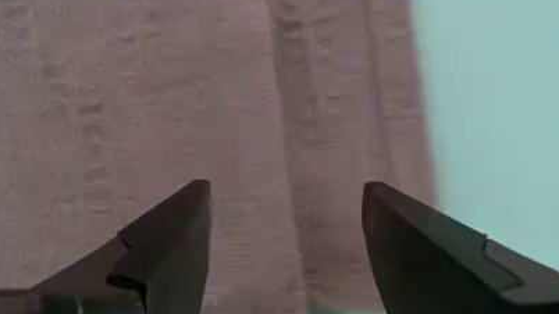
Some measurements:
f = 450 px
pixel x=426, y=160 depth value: 0.151 m
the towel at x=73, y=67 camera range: 0.129 m
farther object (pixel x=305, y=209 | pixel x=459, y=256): pixel x=305, y=209
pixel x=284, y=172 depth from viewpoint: 0.140 m
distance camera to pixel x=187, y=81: 0.135 m
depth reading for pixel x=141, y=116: 0.133 m
